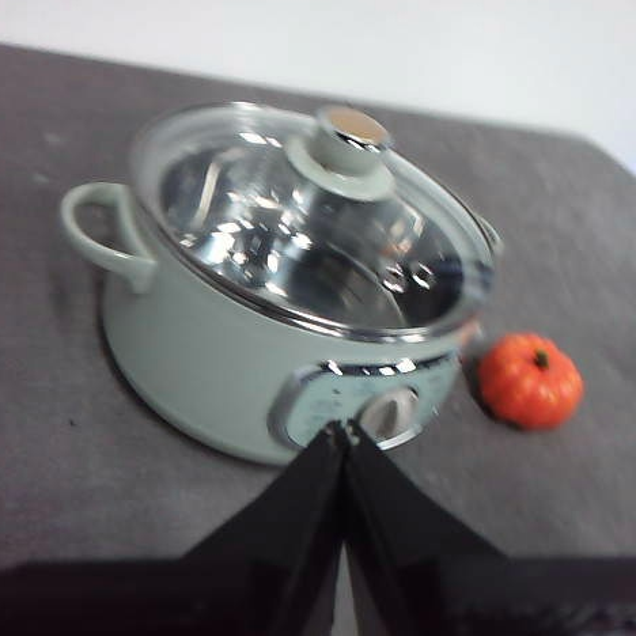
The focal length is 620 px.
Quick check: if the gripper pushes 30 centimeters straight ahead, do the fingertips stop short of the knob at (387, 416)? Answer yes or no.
no

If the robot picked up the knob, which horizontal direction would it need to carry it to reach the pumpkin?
right

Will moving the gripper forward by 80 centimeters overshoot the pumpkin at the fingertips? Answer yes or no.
yes

